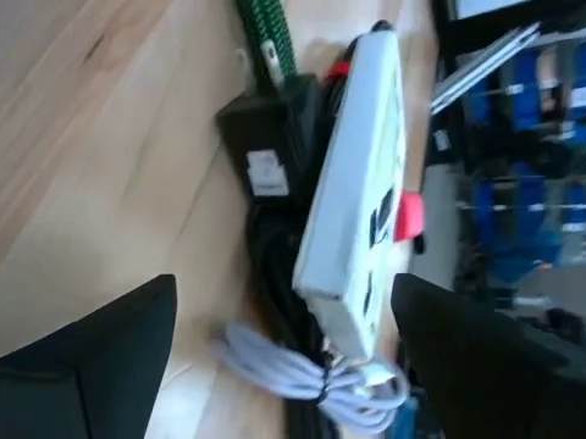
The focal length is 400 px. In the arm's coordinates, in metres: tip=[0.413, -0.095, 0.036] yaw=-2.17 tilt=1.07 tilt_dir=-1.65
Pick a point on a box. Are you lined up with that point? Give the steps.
Box: pixel (355, 194)
Where the gripper would land if lowered vertically: (181, 288)
Error right in the picture ≈ 0.027 m
Error up in the picture ≈ 0.030 m
Picture right, in the arm's axes = (cos(yaw), sin(yaw)) = (cos(-2.17), sin(-2.17)) = (-0.564, -0.826)
Picture up, in the arm's axes = (-sin(yaw), cos(yaw)) = (0.826, -0.564)
Move = error right * picture right + error up * picture up = 0.027 * (-0.564, -0.826) + 0.030 * (0.826, -0.564) = (0.010, -0.039) m
New position = tip + move = (0.413, -0.095) + (0.010, -0.039) = (0.423, -0.134) m
Distance to move = sqrt(0.010^2 + (-0.039)^2) = 0.040 m
Lined up (within 0.02 m)? 0.040 >= 0.02, so no
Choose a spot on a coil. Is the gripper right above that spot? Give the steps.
Coil: pixel (311, 373)
Where the gripper would land if lowered vertically: (181, 288)
Error right in the picture ≈ 0.047 m
Error up in the picture ≈ -0.035 m
Picture right, in the arm's axes = (cos(yaw), sin(yaw)) = (cos(-2.17), sin(-2.17)) = (-0.564, -0.826)
Picture up, in the arm's axes = (-sin(yaw), cos(yaw)) = (0.826, -0.564)
Move = error right * picture right + error up * picture up = 0.047 * (-0.564, -0.826) + (-0.035) * (0.826, -0.564) = (-0.055, -0.019) m
New position = tip + move = (0.413, -0.095) + (-0.055, -0.019) = (0.358, -0.114) m
Distance to move = sqrt((-0.055)^2 + (-0.019)^2) = 0.058 m
Lined up (within 0.02 m)? 0.058 >= 0.02, so no
